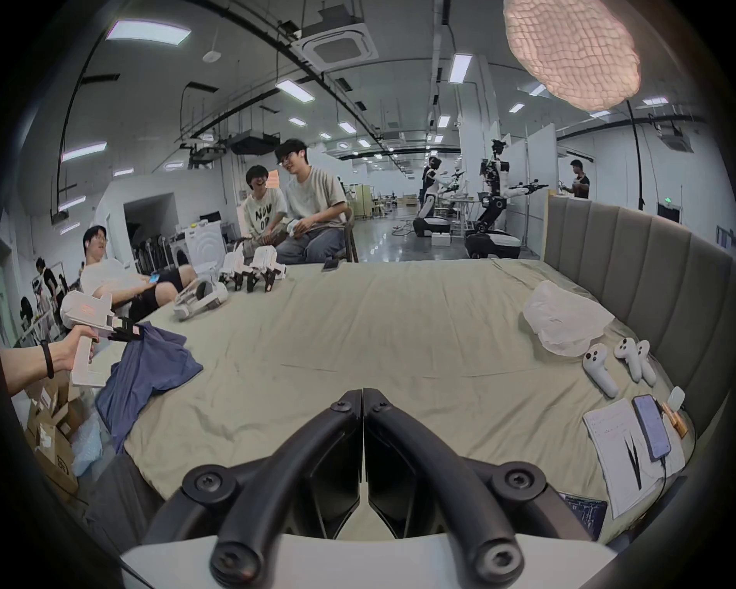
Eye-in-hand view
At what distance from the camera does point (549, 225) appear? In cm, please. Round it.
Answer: About 82 centimeters.
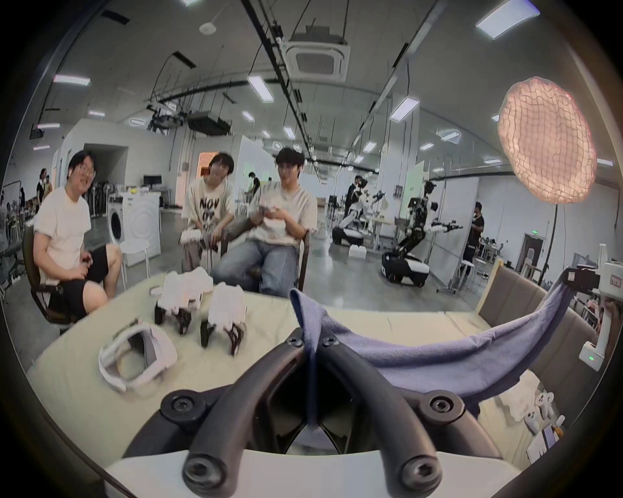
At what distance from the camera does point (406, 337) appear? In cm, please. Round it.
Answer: About 66 centimeters.
